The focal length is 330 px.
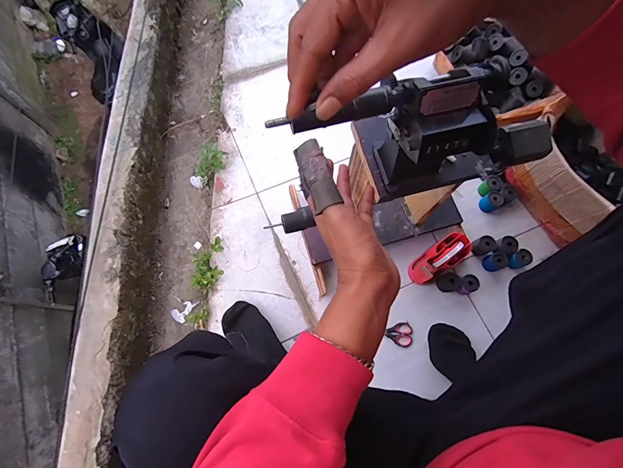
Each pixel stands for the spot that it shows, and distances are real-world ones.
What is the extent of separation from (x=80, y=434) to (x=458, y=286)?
871 mm

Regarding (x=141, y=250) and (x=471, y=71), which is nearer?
(x=471, y=71)

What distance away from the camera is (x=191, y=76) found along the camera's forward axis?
1109 millimetres

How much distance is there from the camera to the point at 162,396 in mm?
301

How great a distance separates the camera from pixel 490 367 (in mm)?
461

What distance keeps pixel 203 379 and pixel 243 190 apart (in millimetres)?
669

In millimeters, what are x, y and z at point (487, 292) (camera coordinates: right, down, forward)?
(459, 152, 860)

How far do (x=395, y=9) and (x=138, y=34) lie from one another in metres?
1.05

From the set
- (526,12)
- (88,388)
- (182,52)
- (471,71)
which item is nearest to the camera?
(526,12)

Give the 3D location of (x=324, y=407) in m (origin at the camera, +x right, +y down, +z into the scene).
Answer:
(0.011, 0.141, 0.268)

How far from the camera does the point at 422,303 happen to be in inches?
33.04

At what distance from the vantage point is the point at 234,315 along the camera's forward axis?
791mm

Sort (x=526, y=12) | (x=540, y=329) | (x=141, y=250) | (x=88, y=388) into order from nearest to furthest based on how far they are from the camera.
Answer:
1. (x=526, y=12)
2. (x=540, y=329)
3. (x=88, y=388)
4. (x=141, y=250)

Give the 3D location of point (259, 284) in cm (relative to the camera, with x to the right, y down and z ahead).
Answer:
(-13.4, 13.1, 85.1)

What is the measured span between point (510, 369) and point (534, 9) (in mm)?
409

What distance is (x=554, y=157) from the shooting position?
741 mm

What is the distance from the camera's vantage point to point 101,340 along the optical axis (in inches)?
27.48

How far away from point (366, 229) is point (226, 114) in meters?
0.85

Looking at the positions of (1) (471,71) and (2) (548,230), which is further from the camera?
(2) (548,230)

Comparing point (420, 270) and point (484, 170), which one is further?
point (420, 270)

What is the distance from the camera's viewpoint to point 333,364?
27.8 cm

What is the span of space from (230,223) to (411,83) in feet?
2.11

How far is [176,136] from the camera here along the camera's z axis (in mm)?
1030
